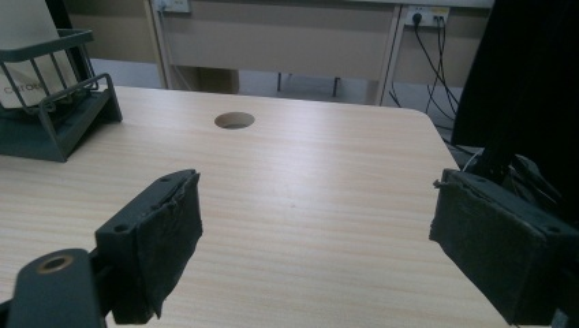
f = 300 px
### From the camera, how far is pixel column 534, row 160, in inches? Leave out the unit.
46.8

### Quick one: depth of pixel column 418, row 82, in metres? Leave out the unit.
1.510

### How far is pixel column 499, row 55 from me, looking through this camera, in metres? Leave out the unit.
1.080

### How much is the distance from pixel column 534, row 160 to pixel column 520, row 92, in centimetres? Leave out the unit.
30.9

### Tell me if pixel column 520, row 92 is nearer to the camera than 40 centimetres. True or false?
False

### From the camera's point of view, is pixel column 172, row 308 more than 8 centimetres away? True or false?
True

